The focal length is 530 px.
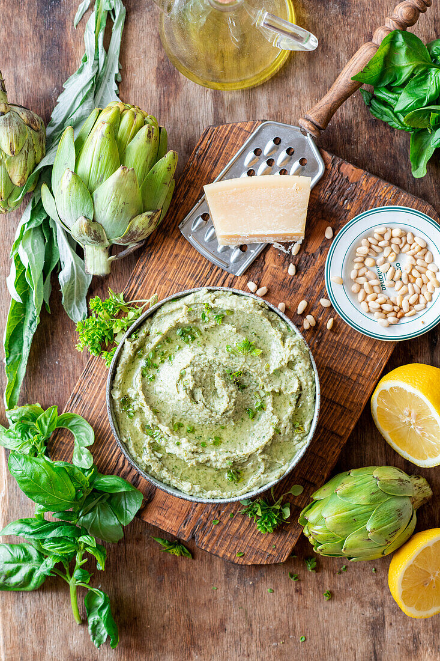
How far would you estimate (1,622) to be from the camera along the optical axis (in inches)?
96.7

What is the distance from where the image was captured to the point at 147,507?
2332mm

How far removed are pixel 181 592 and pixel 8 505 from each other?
90 centimetres

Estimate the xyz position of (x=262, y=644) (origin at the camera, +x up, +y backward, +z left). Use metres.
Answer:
(-1.42, -2.42, -0.19)

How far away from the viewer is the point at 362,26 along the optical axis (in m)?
2.40

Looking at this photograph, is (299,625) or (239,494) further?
(299,625)

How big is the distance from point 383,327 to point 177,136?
1.26 m

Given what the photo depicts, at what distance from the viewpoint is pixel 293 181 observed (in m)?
2.22

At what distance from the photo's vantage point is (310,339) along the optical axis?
2.35 meters

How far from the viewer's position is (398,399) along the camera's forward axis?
219 cm

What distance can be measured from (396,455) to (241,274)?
42.1 inches

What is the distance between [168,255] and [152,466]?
0.92 metres

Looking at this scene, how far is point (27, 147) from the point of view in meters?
2.22

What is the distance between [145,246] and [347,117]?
1082mm

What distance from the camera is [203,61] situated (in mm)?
2338

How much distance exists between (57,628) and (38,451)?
0.87 m

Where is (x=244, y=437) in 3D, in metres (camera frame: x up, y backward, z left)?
(-0.41, -2.07, -0.09)

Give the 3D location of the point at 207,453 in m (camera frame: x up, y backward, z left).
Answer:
(-0.47, -2.05, 0.05)

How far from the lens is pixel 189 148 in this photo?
96.0 inches

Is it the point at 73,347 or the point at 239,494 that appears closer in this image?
the point at 239,494
